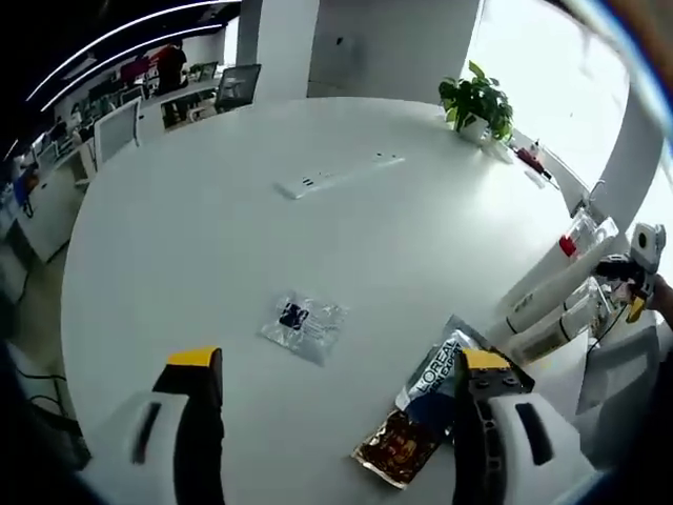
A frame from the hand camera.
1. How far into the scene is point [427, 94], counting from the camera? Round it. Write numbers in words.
one hundred ninety centimetres
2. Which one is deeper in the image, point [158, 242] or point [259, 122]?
point [259, 122]
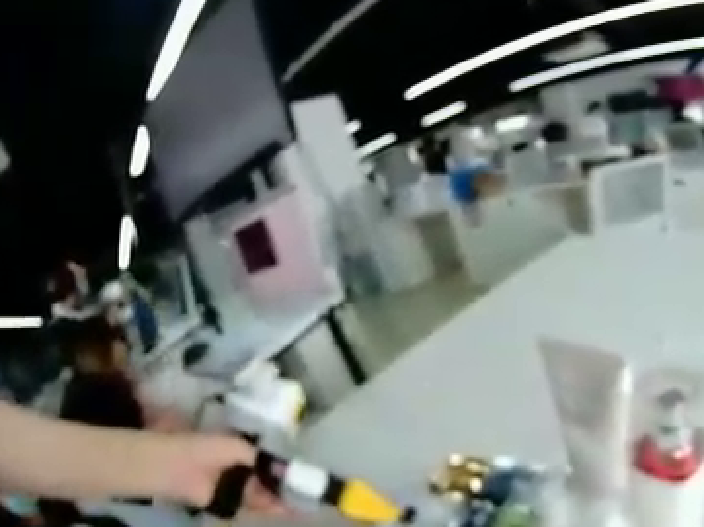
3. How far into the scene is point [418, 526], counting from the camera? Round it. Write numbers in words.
thirty-three centimetres
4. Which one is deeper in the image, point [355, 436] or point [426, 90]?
point [426, 90]
